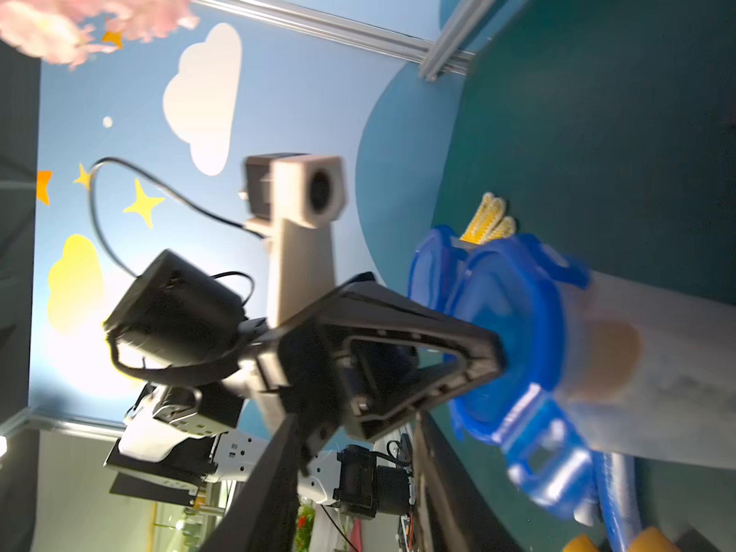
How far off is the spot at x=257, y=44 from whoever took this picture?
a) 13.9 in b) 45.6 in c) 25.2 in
c
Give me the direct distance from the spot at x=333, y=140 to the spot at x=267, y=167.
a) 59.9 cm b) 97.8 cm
a
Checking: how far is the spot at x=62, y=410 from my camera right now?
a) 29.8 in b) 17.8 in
a
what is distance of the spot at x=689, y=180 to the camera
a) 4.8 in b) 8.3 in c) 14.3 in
b
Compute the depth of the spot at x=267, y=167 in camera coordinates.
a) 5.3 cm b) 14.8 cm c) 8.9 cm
b
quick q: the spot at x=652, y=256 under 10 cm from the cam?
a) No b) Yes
a
